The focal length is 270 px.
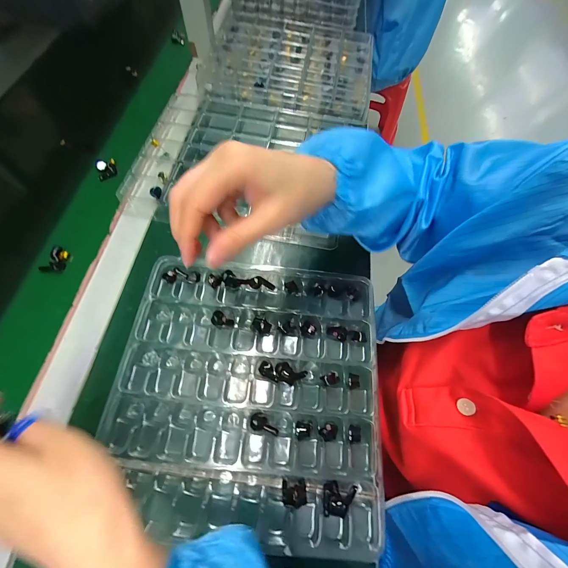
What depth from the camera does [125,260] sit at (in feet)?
1.151

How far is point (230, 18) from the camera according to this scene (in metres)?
0.569

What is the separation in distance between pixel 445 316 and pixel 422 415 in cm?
8.5

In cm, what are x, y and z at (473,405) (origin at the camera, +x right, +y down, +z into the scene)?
(13.6, 8.8, 19.8)

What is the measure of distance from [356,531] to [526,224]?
0.962 feet

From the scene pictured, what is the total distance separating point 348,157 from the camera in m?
0.214

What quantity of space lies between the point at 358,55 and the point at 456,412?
26.20 inches

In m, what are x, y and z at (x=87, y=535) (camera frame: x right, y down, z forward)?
(-0.106, 0.135, 0.148)

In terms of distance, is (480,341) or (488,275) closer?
(480,341)

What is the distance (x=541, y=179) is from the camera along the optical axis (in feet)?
0.666

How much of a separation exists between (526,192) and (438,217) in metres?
0.091

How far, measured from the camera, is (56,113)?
710 millimetres

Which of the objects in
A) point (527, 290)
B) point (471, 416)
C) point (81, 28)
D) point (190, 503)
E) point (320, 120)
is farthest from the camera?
point (81, 28)

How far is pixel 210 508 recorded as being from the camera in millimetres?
239

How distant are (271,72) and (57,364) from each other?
55.6cm

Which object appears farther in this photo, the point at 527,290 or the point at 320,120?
the point at 320,120

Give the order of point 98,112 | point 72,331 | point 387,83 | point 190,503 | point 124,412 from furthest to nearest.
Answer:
1. point 387,83
2. point 98,112
3. point 72,331
4. point 124,412
5. point 190,503

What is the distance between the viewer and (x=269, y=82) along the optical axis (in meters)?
0.482

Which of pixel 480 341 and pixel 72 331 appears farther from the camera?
pixel 72 331

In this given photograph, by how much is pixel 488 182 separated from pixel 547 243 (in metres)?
0.082

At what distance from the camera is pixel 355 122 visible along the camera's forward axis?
47.5 cm

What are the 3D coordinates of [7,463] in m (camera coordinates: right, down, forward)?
(-0.155, 0.101, 0.154)

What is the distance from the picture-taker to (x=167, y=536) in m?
0.214
